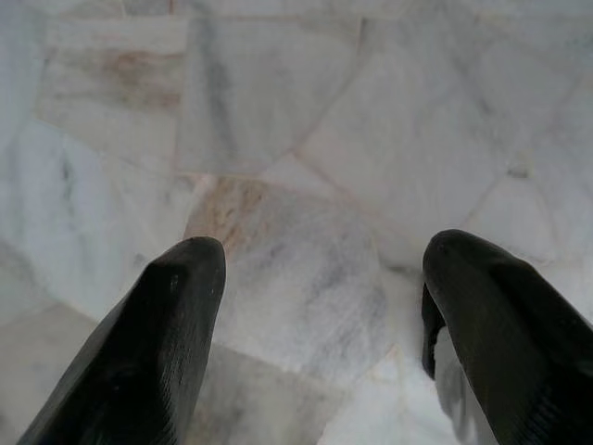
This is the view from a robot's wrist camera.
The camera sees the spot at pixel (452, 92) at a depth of 27.2 in.
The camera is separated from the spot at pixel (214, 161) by 29.8 in.
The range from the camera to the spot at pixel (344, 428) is 27.4 in.
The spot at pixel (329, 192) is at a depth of 28.1 in.
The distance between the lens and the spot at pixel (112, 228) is 31.9 in.
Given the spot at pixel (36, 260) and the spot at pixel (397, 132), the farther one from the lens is the spot at pixel (36, 260).
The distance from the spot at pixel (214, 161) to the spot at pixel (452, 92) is 18.5 in.
